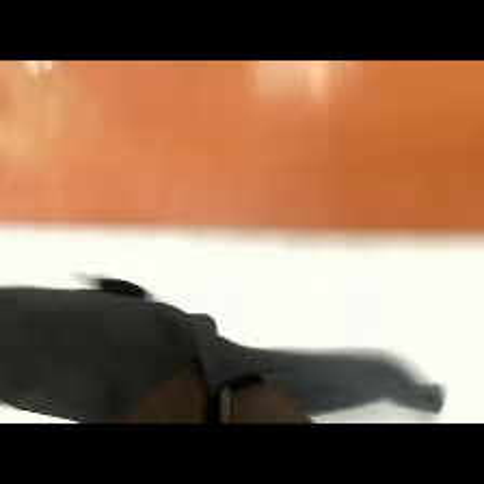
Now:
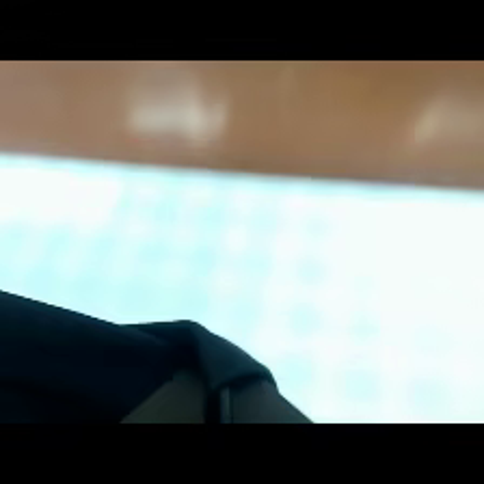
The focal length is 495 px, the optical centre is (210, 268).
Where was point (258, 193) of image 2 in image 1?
[350, 273]
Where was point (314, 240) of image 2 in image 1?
[426, 342]
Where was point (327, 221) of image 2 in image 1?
[444, 313]
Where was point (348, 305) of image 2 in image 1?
out of view
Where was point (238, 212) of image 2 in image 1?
[325, 301]
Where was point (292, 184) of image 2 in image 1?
[395, 259]
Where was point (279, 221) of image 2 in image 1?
[378, 313]
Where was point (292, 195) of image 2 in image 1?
[395, 275]
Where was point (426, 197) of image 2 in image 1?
out of view
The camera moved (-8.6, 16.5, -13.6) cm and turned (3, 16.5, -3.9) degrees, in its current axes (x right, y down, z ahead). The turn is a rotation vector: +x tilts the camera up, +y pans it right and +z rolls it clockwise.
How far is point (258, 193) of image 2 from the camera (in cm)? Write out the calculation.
Same point in image 1: (350, 273)
Lens distortion: small
Corrected for the turn = (350, 273) rotated by (-3, -16.5, 3.9) degrees = (203, 303)
Shift in y = 303 - 193 = 110 px
Pixels from centre = 303 - 268 = 35 px
Depth = (focal length * move down - pixels from centre * move ahead) / shift = (495 * 16.5 - 35 * (-13.6)) / 110 = (8167.5 - (-476)) / 110 = 8643.5 / 110 = 78.6 cm
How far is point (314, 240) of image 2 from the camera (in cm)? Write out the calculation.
Same point in image 1: (426, 342)
Lens distortion: small
Corrected for the turn = (426, 342) rotated by (-3, -16.5, 3.9) degrees = (267, 371)
Shift in y = 371 - 240 = 131 px
Pixels from centre = 371 - 268 = 103 px
Depth = (focal length * move down - pixels from centre * move ahead) / shift = (495 * 16.5 - 103 * (-13.6)) / 131 = (8167.5 - (-1400.8)) / 131 = 9568.3 / 131 = 73.0 cm
